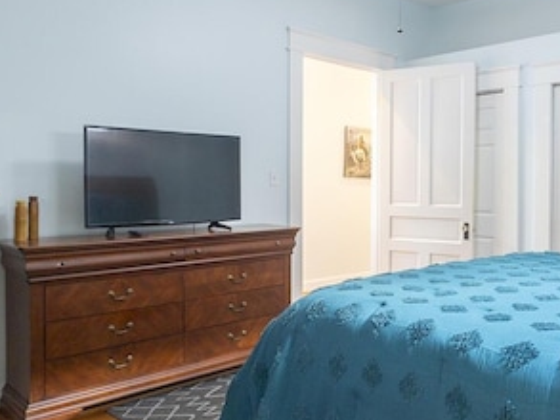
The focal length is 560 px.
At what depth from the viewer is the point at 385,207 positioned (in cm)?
471

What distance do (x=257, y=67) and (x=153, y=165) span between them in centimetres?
112

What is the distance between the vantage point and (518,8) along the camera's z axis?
433cm

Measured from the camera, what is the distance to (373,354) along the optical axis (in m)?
1.56

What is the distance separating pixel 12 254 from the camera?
2.97 metres

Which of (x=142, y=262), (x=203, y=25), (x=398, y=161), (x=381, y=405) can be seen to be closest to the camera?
(x=381, y=405)

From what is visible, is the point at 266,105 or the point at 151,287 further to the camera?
the point at 266,105

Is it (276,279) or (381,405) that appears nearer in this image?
(381,405)

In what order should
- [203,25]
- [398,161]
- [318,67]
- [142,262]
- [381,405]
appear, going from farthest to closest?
[318,67], [398,161], [203,25], [142,262], [381,405]

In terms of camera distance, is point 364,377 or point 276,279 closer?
point 364,377

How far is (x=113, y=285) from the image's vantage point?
305cm

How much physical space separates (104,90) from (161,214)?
78 centimetres

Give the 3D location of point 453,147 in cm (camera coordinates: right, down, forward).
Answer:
(137, -49, 420)

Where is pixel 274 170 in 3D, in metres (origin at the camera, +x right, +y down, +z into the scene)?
(-0.01, -0.29, 4.14)

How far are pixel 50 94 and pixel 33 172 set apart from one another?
43cm

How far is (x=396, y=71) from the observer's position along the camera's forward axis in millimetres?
4562

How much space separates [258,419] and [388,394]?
54cm

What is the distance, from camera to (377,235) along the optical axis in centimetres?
479

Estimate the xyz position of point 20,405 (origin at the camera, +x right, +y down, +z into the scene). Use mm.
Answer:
(-1169, 912, 2954)

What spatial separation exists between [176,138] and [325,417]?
7.20ft

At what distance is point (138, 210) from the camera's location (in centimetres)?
332

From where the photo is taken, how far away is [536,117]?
389 cm

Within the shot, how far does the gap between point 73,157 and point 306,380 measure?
7.17ft
